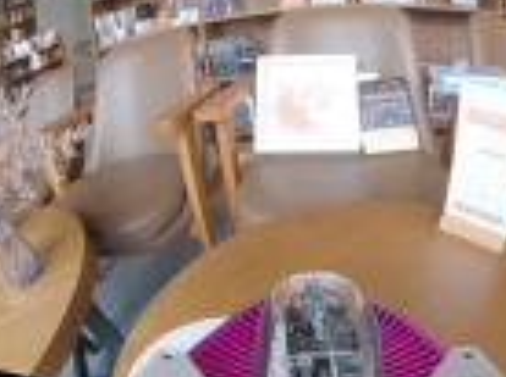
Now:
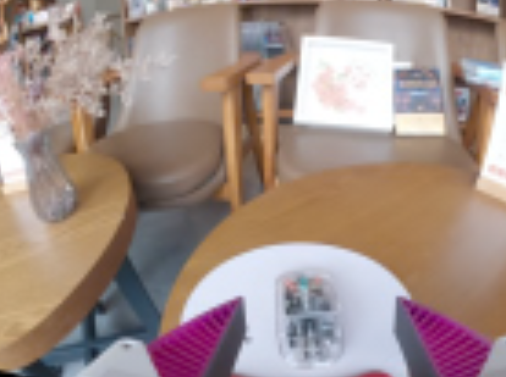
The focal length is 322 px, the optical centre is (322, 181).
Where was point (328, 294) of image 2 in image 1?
out of view
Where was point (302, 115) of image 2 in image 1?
[263, 143]
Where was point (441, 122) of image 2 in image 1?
[414, 135]
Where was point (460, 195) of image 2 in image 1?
[421, 239]
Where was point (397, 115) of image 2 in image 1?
[365, 132]
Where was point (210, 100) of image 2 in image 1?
[174, 133]
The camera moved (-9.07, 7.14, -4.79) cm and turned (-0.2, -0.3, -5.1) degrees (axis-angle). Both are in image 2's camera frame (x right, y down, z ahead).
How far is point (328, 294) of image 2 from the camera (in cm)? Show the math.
Match in image 1: out of view, so can't triangulate
Depth ≈ 29.7 cm
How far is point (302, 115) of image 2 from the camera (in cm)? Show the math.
Match in image 1: (263, 143)
Lens distortion: small
Corrected for the turn = (263, 143) rotated by (0.2, 0.3, 5.1) degrees = (268, 137)
Shift in x = 268 − 302 = -34 px
Pixels from centre = 268 − 322 = -54 px
Depth = (focal length × move right − pixels from centre × move ahead) / shift = (322 × (-9.07) − (-54) × (-4.79)) / (-34) = (-2920.54 − 258.66) / (-34) = -3179.2 / (-34) = 93.5 cm
